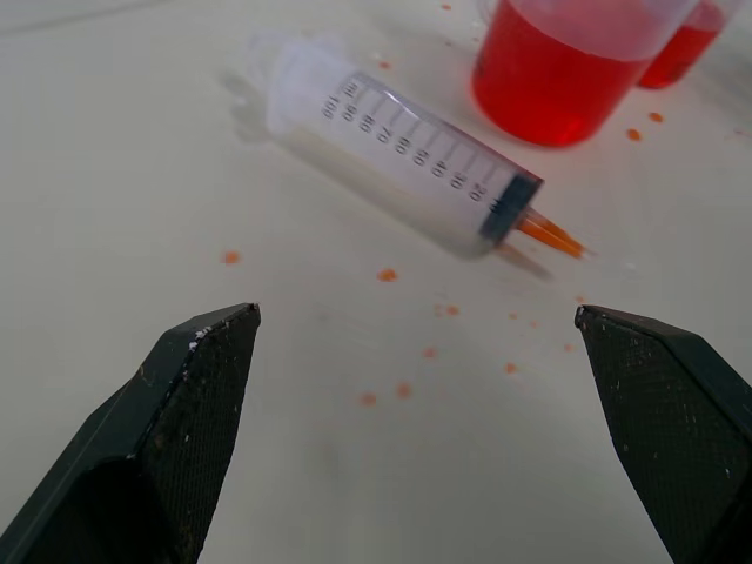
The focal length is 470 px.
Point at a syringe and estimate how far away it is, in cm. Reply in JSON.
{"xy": [400, 159], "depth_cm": 20.6}
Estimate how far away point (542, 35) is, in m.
0.210
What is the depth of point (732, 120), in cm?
29.7
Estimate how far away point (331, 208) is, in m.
0.197
